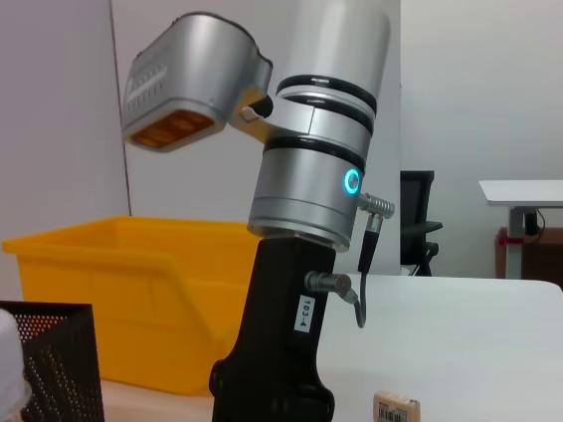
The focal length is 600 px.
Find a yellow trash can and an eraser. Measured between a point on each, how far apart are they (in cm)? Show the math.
Yellow trash can: at (164, 283), depth ≈ 45.9 cm
Eraser: at (396, 412), depth ≈ 42.3 cm
Offset across the image ≈ 19.1 cm
Depth offset = 45.9 - 42.3 = 3.6 cm
Straight-line distance = √(offset across the image² + depth offset²) = √(19.1² + 3.6²) = 19.4 cm
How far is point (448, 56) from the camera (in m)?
2.585
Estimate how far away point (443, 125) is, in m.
2.655
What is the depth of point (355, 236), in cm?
86.4
